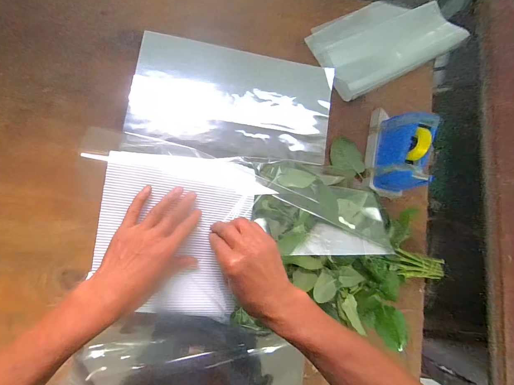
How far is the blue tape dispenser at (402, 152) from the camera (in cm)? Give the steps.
Endpoints: (381, 109), (381, 195)
Physical span ≈ 16.6 cm
Span in pixels = 195 - 109 = 86 px
Focal length ≈ 280 px
Depth = focal length * physical span / span in pixels = 280 * 16.6 / 86 = 54.0 cm
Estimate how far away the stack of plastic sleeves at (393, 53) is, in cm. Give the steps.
Endpoints: (321, 67), (439, 7)
Physical span ≈ 28.6 cm
Span in pixels = sqrt((439 - 321)^2 + (67 - 7)^2) = 132 px
Depth = focal length * physical span / span in pixels = 280 * 28.6 / 132 = 60.7 cm
